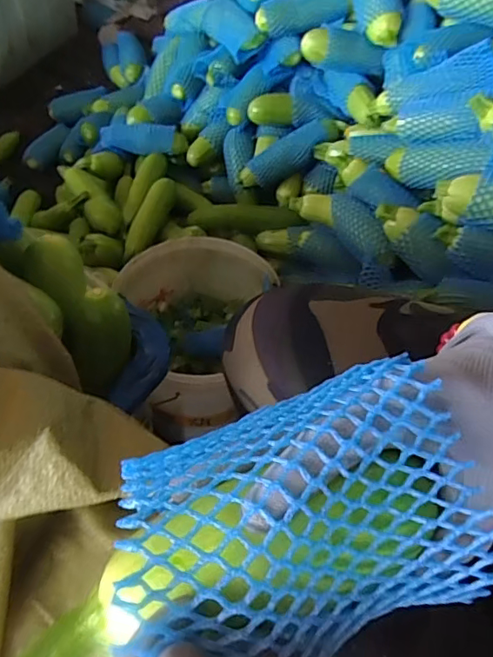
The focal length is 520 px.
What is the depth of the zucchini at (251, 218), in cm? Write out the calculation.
Edge pixels: (188, 215), (302, 222)
Physical span ~ 22.8 cm
Span in the image = sqrt((302 - 188)**2 + (222 - 215)**2) = 114 px
Depth = focal length * physical span / span in the image = 520 * 22.8 / 114 = 104.0 cm
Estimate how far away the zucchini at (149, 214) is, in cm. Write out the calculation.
Edge pixels: (170, 179), (125, 261)
Physical span ~ 18.3 cm
Span in the image = sqrt((170 - 125)**2 + (261 - 179)**2) = 94 px
Depth = focal length * physical span / span in the image = 520 * 18.3 / 94 = 101.2 cm
